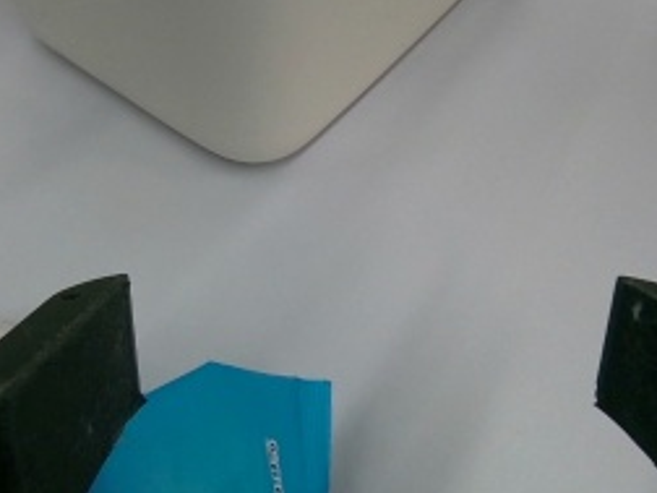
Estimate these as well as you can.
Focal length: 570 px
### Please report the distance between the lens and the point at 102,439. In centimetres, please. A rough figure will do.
8 cm from the camera.

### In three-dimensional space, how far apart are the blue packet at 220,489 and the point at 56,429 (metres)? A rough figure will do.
Just about 0.06 m.

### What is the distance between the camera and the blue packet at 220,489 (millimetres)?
I'd estimate 125 mm.

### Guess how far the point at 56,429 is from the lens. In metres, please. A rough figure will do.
The point at 56,429 sits about 0.07 m away.

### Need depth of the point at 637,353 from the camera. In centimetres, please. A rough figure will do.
Its depth is about 9 cm.

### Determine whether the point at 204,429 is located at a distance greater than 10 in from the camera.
no

